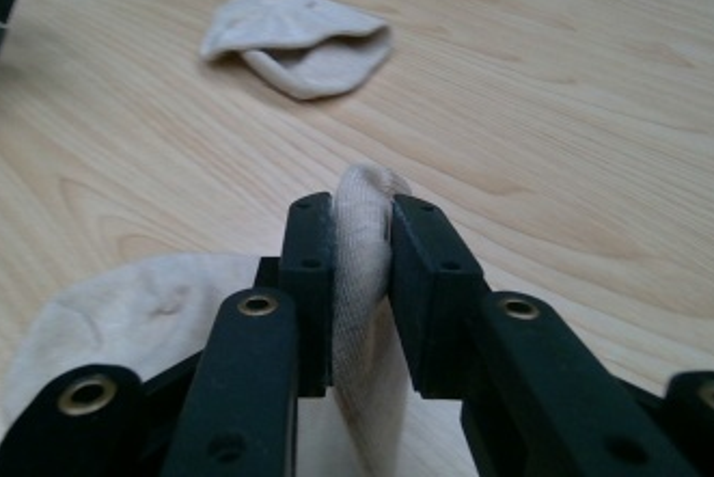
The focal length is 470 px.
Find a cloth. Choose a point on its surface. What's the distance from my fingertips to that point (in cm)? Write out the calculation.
Where the fingertips would meet: pixel (359, 245), depth ≈ 11.2 cm
Cloth: pixel (309, 42), depth ≈ 24.4 cm
Ahead = object depth - fingertip depth = 24.4 - 11.2 = 13.2 cm
Right of the fingertips ≈ -1.6 cm
Down from the fingertips ≈ -9.8 cm
Total distance = sqrt(ahead^2 + right^2 + down^2) = sqrt(13.2^2 + (-1.6)^2 + (-9.8)^2) = 16.5 cm
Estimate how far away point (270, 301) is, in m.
0.073
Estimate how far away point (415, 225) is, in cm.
9.2
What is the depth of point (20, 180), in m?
0.199
